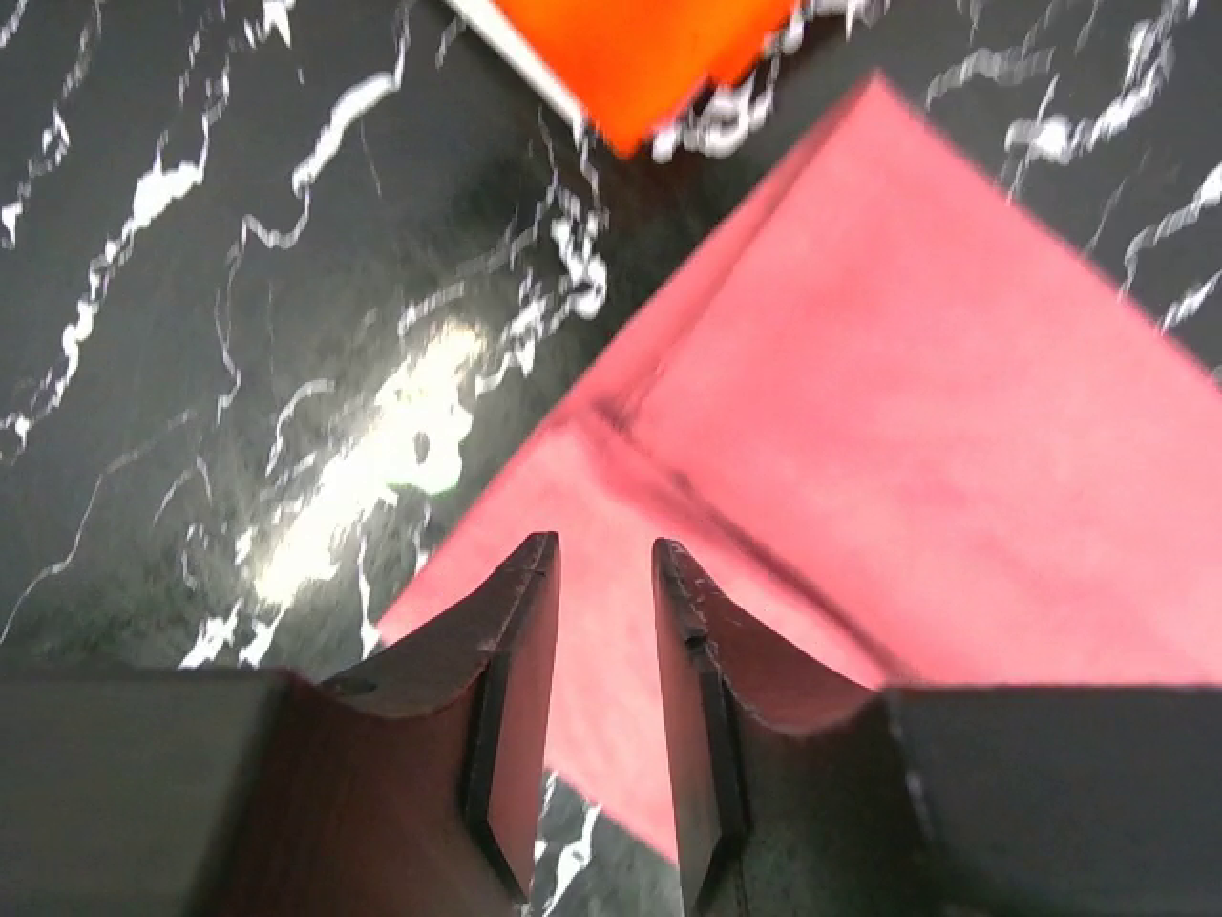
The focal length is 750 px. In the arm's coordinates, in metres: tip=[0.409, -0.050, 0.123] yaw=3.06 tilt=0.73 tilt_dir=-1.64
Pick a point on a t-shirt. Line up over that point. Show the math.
T-shirt: at (917, 404)
Spot straight below the gripper: (609, 479)
Offset right in the image ≈ 0.104 m
Offset up in the image ≈ 0.028 m
Image right, in the arm's axes = (cos(yaw), sin(yaw)) = (cos(3.06), sin(3.06)) = (-0.997, 0.082)
Image up, in the arm's axes = (-sin(yaw), cos(yaw)) = (-0.082, -0.997)
Move = offset right × image right + offset up × image up = 0.104 × (-0.997, 0.082) + 0.028 × (-0.082, -0.997) = (-0.106, -0.019) m
New position = tip + move = (0.409, -0.050) + (-0.106, -0.019) = (0.303, -0.069) m
Distance to move = √((-0.106)² + (-0.019)²) = 0.108 m
Lined up before the move (within 0.02 m)? 0.108 ≥ 0.02, so no
